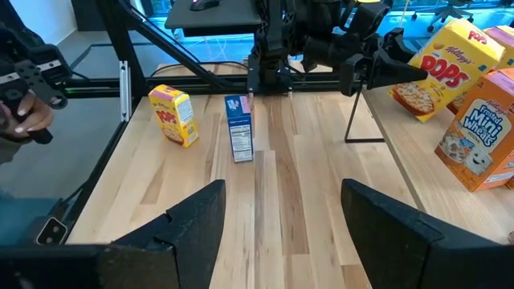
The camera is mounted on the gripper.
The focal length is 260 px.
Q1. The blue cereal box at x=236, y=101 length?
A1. 0.134 m

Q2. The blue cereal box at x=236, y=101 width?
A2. 0.040 m

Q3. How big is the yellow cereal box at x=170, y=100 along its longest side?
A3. 0.139 m

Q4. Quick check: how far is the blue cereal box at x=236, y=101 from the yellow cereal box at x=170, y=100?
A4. 0.128 m

